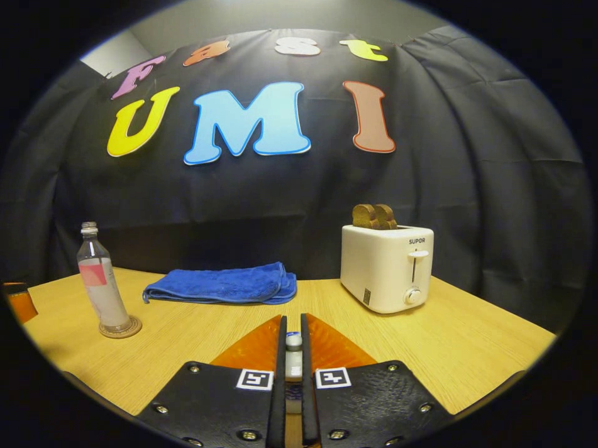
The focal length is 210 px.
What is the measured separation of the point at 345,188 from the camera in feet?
1.656

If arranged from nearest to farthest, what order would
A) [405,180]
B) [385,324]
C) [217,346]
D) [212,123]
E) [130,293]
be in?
[217,346] < [385,324] < [130,293] < [212,123] < [405,180]

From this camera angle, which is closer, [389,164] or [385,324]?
[385,324]

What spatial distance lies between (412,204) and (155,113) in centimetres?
87.3

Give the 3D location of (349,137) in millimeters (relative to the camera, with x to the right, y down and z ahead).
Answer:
(141, -273, 499)

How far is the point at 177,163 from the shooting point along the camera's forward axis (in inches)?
18.22

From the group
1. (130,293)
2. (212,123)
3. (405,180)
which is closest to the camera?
(130,293)

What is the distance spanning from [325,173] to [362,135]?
7.19 inches

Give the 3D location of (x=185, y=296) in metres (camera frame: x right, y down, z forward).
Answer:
(-0.240, 0.174, 0.351)

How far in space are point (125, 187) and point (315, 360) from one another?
27.18 inches

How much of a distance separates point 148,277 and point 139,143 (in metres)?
0.473

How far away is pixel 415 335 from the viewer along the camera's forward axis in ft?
0.718

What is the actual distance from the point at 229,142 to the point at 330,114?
296 millimetres

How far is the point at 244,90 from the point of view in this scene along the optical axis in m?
0.474

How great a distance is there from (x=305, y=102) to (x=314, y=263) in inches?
20.30

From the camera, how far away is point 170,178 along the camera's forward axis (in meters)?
0.463

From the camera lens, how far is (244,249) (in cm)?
49.9

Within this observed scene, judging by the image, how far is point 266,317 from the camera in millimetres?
317

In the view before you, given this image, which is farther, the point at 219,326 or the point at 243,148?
the point at 243,148

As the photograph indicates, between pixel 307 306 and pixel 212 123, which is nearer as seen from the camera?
pixel 307 306

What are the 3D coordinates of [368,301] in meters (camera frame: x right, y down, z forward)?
(0.124, 0.153, 0.316)

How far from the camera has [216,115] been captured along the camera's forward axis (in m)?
0.468

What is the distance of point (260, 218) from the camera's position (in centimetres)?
49.1
